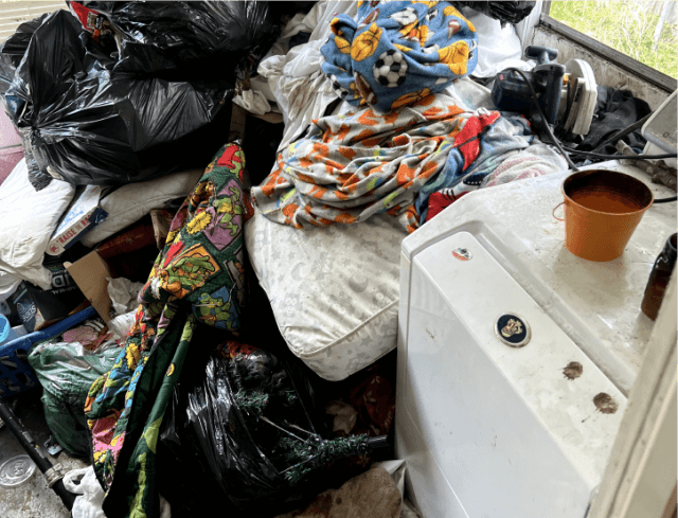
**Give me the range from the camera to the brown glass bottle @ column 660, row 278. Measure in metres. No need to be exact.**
1.02 metres

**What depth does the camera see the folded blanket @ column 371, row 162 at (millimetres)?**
1579 millimetres

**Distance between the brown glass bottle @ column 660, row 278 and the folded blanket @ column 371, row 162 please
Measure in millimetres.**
723 millimetres

